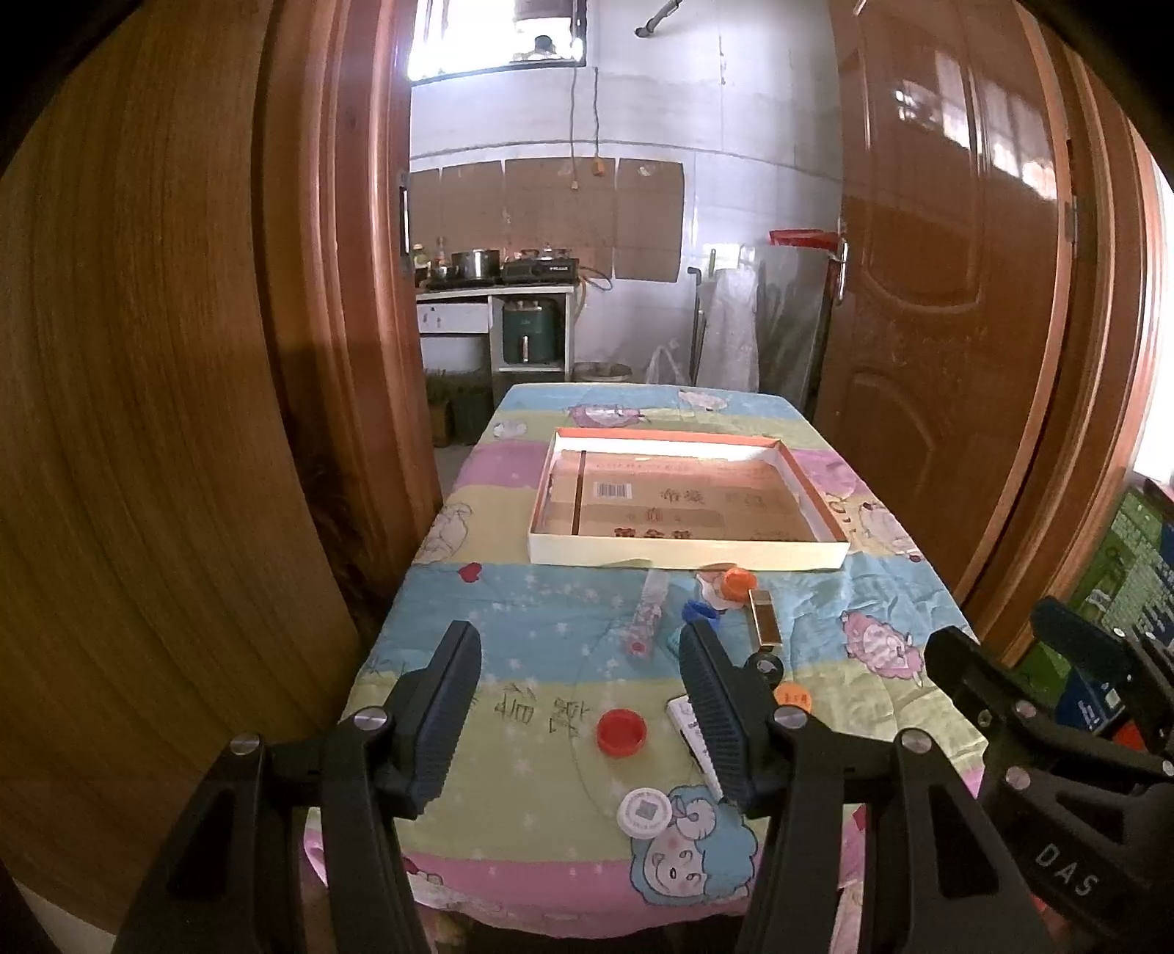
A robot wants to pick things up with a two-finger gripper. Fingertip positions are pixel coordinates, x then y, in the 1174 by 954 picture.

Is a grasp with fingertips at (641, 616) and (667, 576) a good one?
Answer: No

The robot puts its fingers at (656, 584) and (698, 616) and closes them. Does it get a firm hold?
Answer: No

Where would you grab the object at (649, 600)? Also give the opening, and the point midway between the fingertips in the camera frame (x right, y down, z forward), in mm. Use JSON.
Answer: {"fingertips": [[624, 605], [668, 640]], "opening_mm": 47, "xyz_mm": [49, 83, 333]}

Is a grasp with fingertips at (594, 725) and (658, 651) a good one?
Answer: No

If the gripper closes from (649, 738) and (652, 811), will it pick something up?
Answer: No

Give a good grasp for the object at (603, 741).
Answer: [[580, 729], [660, 740]]

